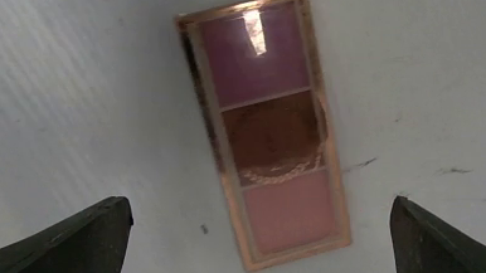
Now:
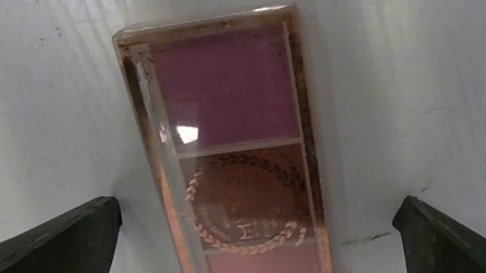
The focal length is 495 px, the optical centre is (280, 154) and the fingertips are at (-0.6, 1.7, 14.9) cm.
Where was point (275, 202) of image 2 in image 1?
[296, 138]
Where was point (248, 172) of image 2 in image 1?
[275, 116]
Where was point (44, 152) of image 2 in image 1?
[109, 122]
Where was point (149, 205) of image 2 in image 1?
[197, 157]
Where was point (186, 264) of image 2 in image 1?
[230, 200]
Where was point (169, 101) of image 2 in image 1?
[214, 65]
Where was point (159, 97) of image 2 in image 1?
[207, 63]
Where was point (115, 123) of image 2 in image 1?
[171, 91]
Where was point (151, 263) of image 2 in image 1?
[195, 210]
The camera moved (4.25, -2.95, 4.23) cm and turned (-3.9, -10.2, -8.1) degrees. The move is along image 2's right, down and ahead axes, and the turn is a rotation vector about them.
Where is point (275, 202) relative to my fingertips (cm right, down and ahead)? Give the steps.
Same point in image 1: (296, 138)
Lens distortion: small
With the camera's turn undone = (296, 138) rotated by (3.9, 10.2, 8.1) degrees = (390, 112)
Parallax in x = 390 - 275 = 115 px
Pixels from centre = 390 - 280 = 110 px
Depth = (focal length × move right - pixels from centre × move ahead) / parallax = (495 × 4.25 - 110 × 4.23) / 115 = (2103.75 - 465.3) / 115 = 1638.45 / 115 = 14.2 cm
Right of the camera = (x - centre x) × depth / focal length = (275 - 280) × 14.2 / 495 = -0.1 cm
Down from the camera = (y - centre y) × depth / focal length = (202 - 154) × 14.2 / 495 = 1.4 cm
Offset = (right, down, depth) - fingertips = (-0.1, 1.4, 14.2) - (-0.6, 1.7, 14.9) = (0.5, -0.3, -0.7) cm
Between the fingers? yes
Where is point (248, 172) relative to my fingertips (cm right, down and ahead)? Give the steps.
Same point in image 1: (275, 116)
Lens distortion: small
With the camera's turn undone = (275, 116) rotated by (3.9, 10.2, 8.1) degrees = (372, 87)
Parallax in x = 372 - 248 = 124 px
Pixels from centre = 372 - 280 = 92 px
Depth = (focal length × move right - pixels from centre × move ahead) / parallax = (495 × 4.25 - 92 × 4.23) / 124 = (2103.75 - 389.16) / 124 = 1714.59 / 124 = 13.8 cm
Right of the camera = (x - centre x) × depth / focal length = (248 - 280) × 13.8 / 495 = -0.9 cm
Down from the camera = (y - centre y) × depth / focal length = (172 - 154) × 13.8 / 495 = 0.5 cm
Offset = (right, down, depth) - fingertips = (-0.9, 0.5, 13.8) - (-0.6, 1.7, 14.9) = (-0.3, -1.2, -1.1) cm
Between the fingers? maybe
